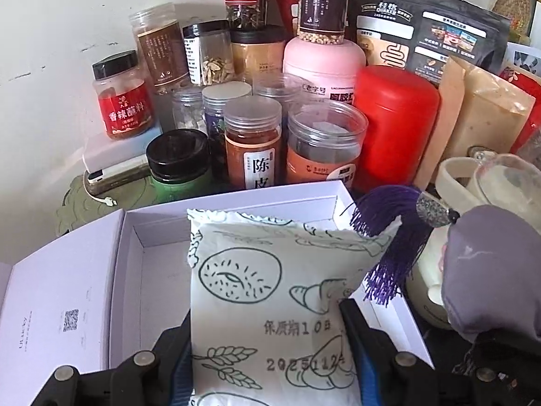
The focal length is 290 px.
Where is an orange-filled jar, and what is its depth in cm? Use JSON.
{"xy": [252, 117], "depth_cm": 26.4}
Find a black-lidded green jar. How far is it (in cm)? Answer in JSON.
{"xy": [177, 155], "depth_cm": 28.6}
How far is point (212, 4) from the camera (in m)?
0.30
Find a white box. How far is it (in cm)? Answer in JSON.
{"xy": [120, 270], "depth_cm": 21.9}
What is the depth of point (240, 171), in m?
0.30
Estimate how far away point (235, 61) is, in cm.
33.0
